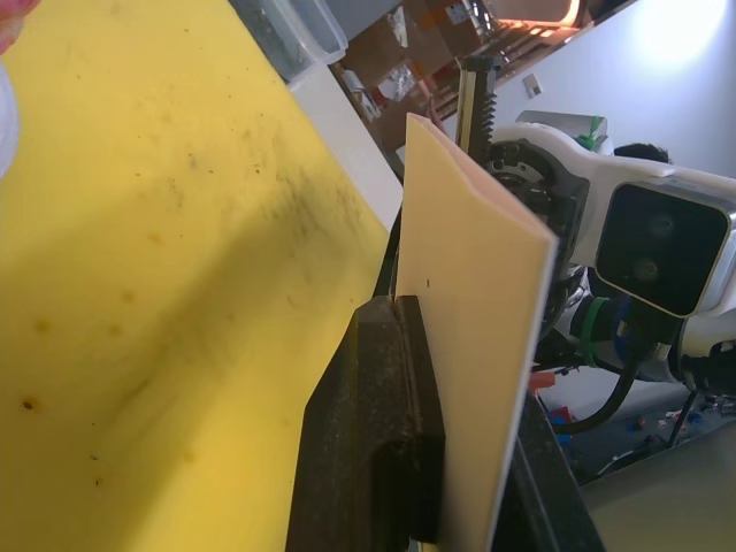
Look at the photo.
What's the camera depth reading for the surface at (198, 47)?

11.5 inches.

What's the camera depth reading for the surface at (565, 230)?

6.7 inches.

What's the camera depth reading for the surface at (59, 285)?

5.7 inches.

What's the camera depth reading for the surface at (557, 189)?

6.8 inches.

